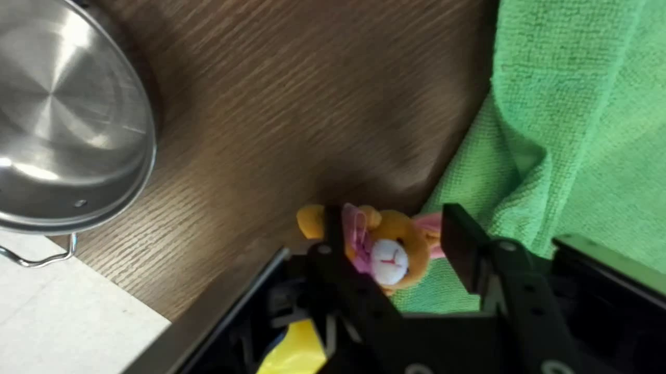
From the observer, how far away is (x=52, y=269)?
0.649 ft

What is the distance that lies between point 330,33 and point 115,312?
191 millimetres

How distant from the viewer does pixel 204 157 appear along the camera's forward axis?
172 mm

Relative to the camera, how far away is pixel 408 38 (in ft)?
0.502

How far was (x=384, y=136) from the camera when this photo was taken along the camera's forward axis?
0.174 m

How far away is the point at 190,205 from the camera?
0.607ft

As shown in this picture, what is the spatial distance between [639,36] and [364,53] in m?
0.105

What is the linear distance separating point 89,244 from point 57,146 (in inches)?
2.13

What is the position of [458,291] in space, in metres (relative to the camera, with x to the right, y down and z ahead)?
(0.037, 0.031, 0.113)

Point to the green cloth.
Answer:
[598,145]

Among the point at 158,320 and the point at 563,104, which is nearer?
the point at 563,104

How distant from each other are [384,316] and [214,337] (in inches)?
1.56

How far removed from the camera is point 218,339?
0.287 feet

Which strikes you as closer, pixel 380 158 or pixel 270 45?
pixel 270 45

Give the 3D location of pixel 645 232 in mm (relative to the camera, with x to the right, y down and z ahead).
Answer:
(167, 24, 205)

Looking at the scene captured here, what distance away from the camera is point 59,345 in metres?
0.226

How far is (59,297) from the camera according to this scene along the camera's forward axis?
20.8 cm

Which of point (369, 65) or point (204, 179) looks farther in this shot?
point (204, 179)
